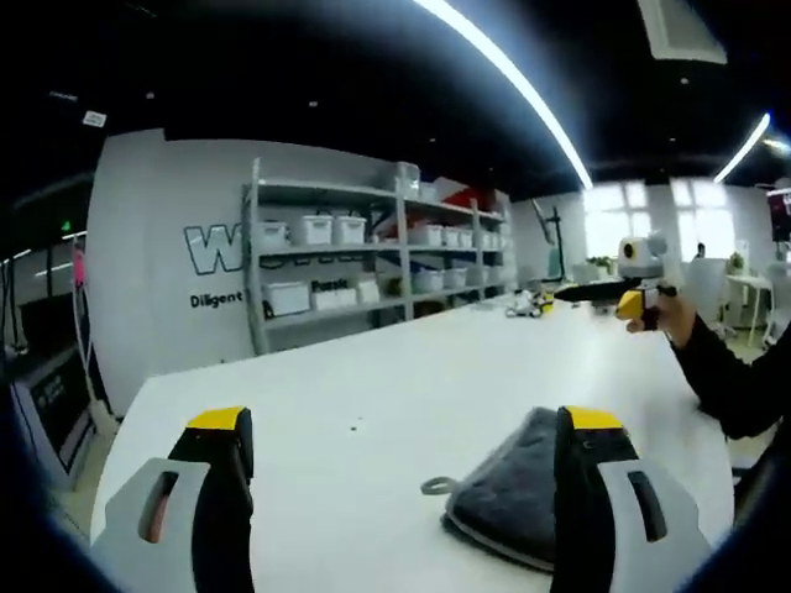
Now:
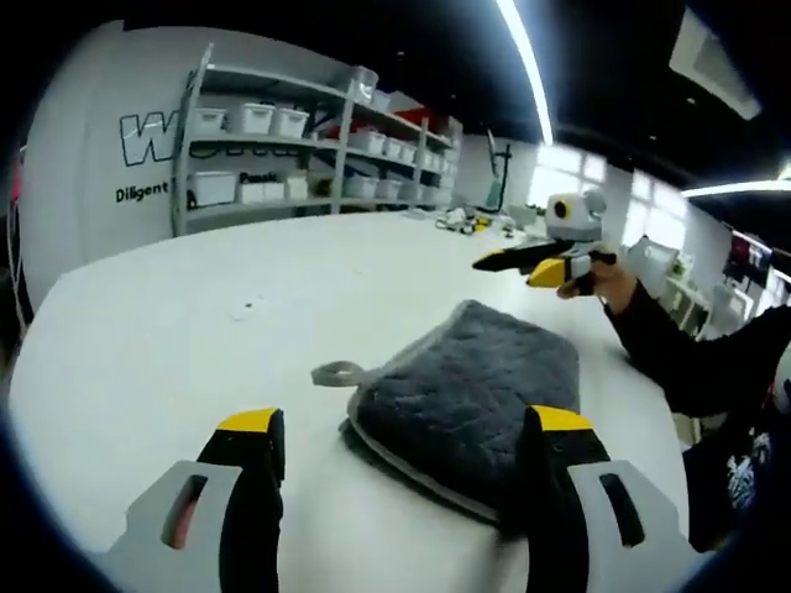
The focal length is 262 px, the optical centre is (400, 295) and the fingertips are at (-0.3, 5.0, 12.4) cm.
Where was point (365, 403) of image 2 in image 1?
[458, 502]
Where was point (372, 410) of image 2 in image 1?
[464, 506]
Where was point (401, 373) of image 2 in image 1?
[482, 481]
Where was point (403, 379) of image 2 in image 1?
[484, 485]
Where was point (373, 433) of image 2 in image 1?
[464, 520]
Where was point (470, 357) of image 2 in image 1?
[535, 459]
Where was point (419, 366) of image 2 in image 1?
[495, 473]
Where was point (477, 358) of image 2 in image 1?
[541, 458]
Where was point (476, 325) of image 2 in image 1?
[540, 430]
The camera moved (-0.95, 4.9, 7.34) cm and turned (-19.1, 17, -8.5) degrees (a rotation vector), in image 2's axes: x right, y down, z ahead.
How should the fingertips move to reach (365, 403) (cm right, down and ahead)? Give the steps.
Same point in image 1: (458, 502)
Lens distortion: too large to triangulate
Estimated depth ≈ 14.5 cm
Right of the camera ≈ -2.1 cm
Down from the camera ≈ 6.4 cm
From the fingertips = (right, down, depth) - fingertips = (-2.1, 6.4, 14.5) - (-0.3, 5.0, 12.4) = (-1.8, 1.4, 2.1) cm
Would closing now pinch that exact spot? no
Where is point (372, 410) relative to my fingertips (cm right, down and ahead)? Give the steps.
Same point in image 1: (464, 506)
Lens distortion: too large to triangulate
Estimated depth ≈ 14.1 cm
Right of the camera ≈ -1.6 cm
Down from the camera ≈ 6.7 cm
From the fingertips = (right, down, depth) - fingertips = (-1.6, 6.7, 14.1) - (-0.3, 5.0, 12.4) = (-1.3, 1.7, 1.7) cm
Would closing now pinch that exact spot? no
